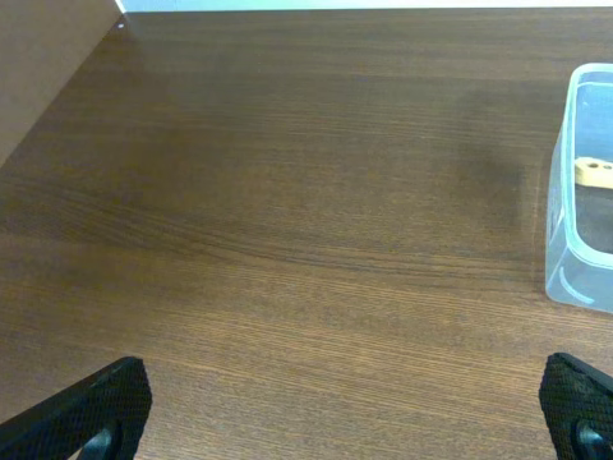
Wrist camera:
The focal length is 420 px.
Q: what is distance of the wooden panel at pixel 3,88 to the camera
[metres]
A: 0.555
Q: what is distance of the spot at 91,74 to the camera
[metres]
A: 0.633
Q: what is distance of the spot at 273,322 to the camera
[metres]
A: 0.366
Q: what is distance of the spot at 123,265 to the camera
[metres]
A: 0.435
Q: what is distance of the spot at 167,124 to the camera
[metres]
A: 0.539
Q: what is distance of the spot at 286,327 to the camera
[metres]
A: 0.360
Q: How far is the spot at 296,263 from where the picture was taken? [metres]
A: 0.392
